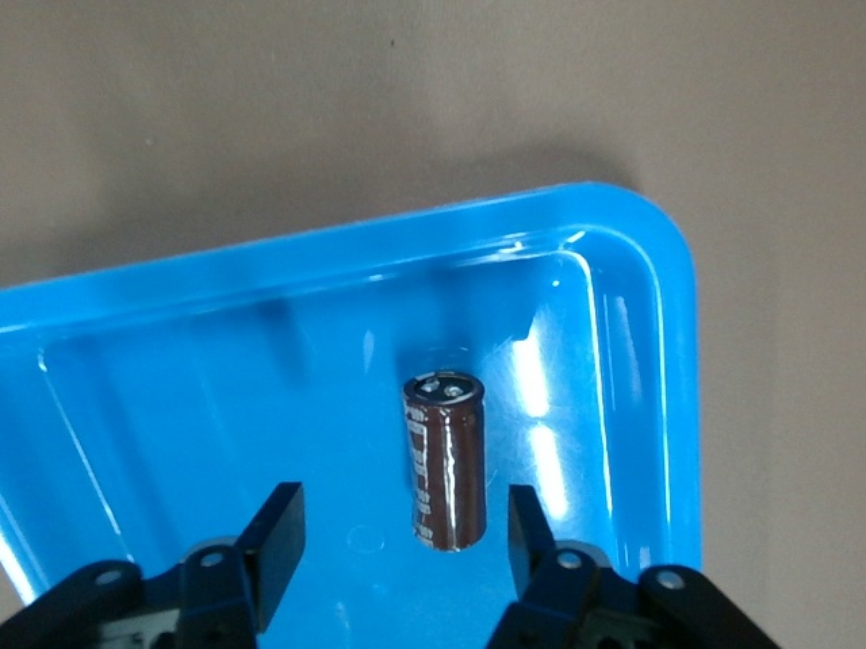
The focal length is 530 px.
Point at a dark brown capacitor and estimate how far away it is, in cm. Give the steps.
Location: (447, 461)
Edges: (443, 371), (446, 550)
Size in pixels = sqrt((446 - 443)^2 + (550 - 371)^2) = 179 px
Real size: about 6.7 cm
Depth = focal length * real size / size in pixels = 530 * 6.7 / 179 = 19.8 cm
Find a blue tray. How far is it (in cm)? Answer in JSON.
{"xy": [663, 271], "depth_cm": 15.8}
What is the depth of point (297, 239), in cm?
15.8
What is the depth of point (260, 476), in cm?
22.0
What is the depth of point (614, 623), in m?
0.103
